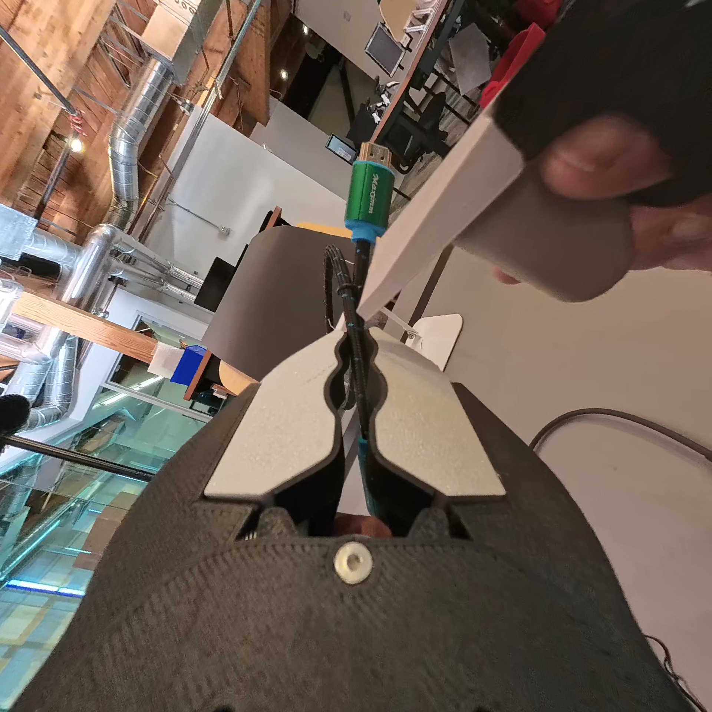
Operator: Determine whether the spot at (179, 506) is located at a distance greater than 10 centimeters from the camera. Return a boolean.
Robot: false
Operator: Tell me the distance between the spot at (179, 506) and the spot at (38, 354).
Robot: 359 centimeters
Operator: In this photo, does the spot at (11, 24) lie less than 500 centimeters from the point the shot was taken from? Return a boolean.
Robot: true
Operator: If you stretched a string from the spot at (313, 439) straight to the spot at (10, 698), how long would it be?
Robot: 617 centimeters
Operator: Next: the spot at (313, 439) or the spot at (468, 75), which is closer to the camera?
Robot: the spot at (313, 439)
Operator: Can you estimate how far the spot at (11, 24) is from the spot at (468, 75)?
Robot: 361 centimeters
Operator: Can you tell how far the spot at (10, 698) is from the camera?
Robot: 326 centimeters
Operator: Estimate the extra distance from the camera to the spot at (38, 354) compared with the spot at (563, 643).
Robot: 247 centimeters
